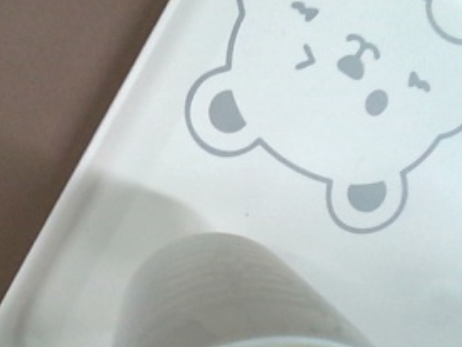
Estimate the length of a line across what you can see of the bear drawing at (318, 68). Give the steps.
Actual size ≈ 9.0 cm
Opposite edges: (237, 13), (434, 147)
Apparent size = √((434 - 237)² + (147 - 13)²) = 238 px
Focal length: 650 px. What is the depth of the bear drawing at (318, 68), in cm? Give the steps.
Depth = focal length × actual size / apparent size = 650 × 9.0 / 238 = 24.6 cm
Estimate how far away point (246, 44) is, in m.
0.23
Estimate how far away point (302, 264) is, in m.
0.24
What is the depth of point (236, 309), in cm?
13.9
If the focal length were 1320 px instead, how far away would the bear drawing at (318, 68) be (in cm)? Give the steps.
Depth = focal length × actual size / apparent size = 1320 × 9.0 / 238 = 49.9 cm
